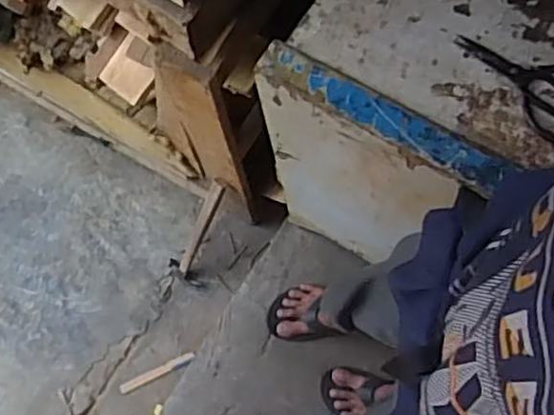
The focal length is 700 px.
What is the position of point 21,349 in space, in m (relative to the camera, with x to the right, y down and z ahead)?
(-0.580, 0.324, 1.584)

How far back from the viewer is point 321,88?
33.41 inches

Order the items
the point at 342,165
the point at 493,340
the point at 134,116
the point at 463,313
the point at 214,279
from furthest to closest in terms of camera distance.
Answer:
the point at 214,279 → the point at 134,116 → the point at 342,165 → the point at 463,313 → the point at 493,340

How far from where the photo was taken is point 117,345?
1573 millimetres

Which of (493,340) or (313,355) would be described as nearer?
(493,340)

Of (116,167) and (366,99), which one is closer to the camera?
(366,99)

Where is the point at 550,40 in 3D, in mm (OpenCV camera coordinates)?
(332, -203, 850)

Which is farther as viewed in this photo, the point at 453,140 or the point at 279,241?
the point at 279,241

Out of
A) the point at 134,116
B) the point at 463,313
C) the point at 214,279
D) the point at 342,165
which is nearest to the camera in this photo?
the point at 463,313

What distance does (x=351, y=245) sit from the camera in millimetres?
1398

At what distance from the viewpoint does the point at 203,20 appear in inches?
45.04

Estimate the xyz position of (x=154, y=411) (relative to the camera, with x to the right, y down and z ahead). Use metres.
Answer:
(-0.263, 0.440, 1.503)

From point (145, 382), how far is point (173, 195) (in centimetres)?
43.4

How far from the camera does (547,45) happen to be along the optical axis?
2.787 ft

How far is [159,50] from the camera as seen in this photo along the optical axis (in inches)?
41.43

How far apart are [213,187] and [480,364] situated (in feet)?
3.426

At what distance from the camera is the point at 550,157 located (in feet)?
2.633

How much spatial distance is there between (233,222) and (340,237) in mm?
352

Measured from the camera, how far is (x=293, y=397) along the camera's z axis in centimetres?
140.8

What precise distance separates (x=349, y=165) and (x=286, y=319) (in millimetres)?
532

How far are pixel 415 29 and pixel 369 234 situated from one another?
18.39 inches

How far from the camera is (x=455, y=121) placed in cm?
83.7

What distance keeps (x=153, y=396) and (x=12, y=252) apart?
1.586 feet
